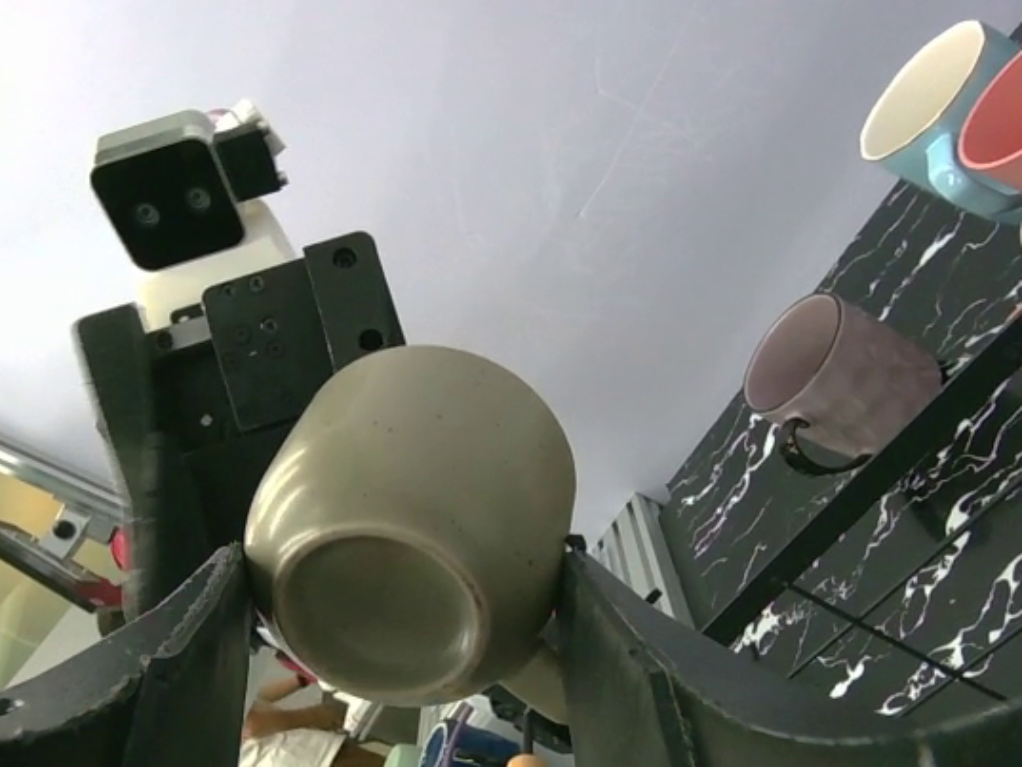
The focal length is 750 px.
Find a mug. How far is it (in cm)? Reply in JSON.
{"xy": [834, 375], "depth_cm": 45.3}
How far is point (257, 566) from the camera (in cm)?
13.0
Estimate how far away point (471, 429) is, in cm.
13.4
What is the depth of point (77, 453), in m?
0.888
